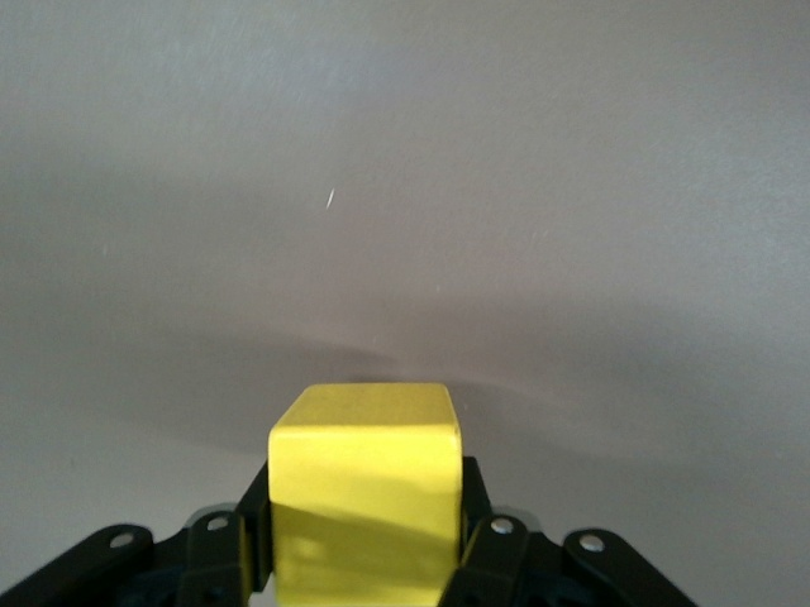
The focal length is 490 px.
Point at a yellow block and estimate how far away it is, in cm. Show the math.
Position in the image: (365, 487)
Endpoints: (268, 495), (461, 495)
Apparent size = 461 − 268 = 193 px
True size ≈ 4.9 cm
Depth = focal length × true size ÷ apparent size = 490 × 4.9 ÷ 193 = 12.4 cm
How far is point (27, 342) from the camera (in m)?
0.212
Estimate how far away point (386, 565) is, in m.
0.125
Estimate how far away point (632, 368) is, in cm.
19.8
